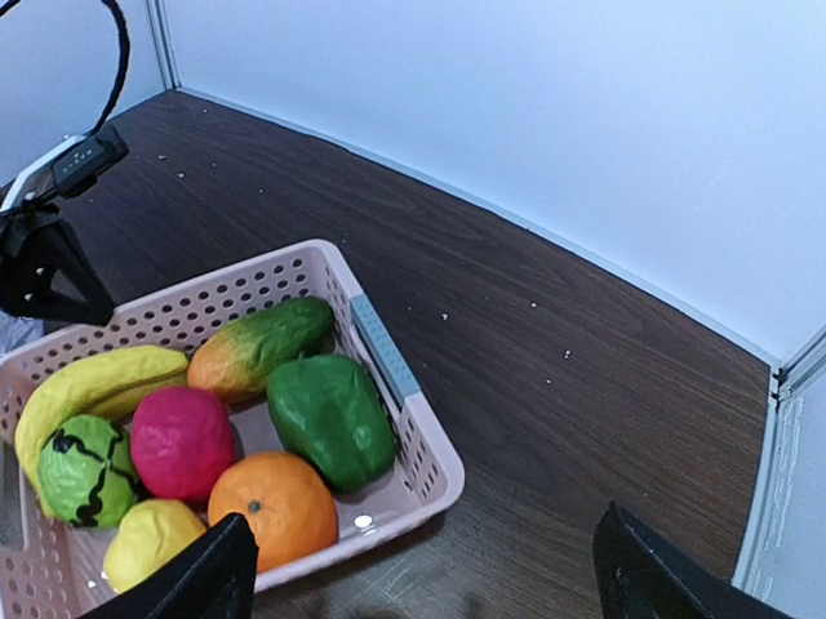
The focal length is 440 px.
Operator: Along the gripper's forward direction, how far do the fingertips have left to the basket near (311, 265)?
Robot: 23.6 cm.
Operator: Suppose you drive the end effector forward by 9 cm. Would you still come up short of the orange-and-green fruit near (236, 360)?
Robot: yes
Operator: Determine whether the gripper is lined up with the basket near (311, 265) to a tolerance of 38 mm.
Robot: no
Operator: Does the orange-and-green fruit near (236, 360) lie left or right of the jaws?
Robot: Left!
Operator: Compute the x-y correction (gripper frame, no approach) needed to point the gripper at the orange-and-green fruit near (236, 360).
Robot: 12.4 cm to the left / 5.6 cm down.
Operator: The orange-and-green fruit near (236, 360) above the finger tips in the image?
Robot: Yes.
